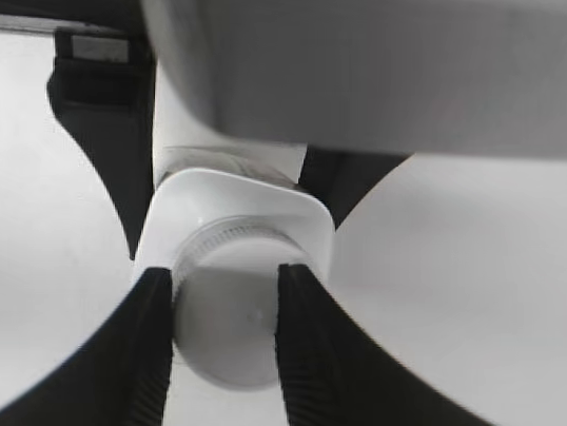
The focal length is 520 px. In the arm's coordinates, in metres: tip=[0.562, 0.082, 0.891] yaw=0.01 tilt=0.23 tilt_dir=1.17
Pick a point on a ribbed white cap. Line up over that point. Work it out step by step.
Ribbed white cap: at (225, 307)
Where the gripper would land: (226, 306)
Offset right in the image ~ -0.002 m
Offset up in the image ~ 0.004 m
Image right, in the arm's axes = (cos(yaw), sin(yaw)) = (cos(0.01), sin(0.01)) = (1.000, 0.010)
Image up, in the arm's axes = (-sin(yaw), cos(yaw)) = (-0.010, 1.000)
Move = offset right * image right + offset up * image up = -0.002 * (1.000, 0.010) + 0.004 * (-0.010, 1.000) = (-0.002, 0.004) m
Goal = tip + move = (0.562, 0.082) + (-0.002, 0.004) = (0.560, 0.086) m
Distance to move = sqrt((-0.002)**2 + 0.004**2) = 0.004 m
Lined up to begin with (within 0.02 m)? 0.004 < 0.02, so yes
